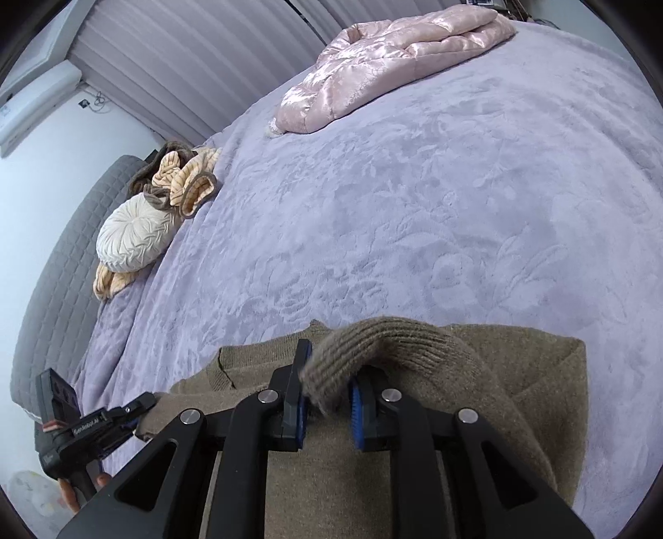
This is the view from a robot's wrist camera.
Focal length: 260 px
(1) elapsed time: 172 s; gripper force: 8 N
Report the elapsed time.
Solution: 172 s
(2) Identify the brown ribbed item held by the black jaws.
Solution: It is a knitted garment, probably a sweater.
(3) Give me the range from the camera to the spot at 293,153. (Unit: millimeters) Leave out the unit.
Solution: 419
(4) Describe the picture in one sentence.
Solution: Black gripper jaws hold a brown knitted garment over a bed with a lavender cover, with a cushion by the grey headboard and a shiny pink item on the far side.
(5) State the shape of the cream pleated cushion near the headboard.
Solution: Round
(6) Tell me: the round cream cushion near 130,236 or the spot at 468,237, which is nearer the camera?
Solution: spot at 468,237
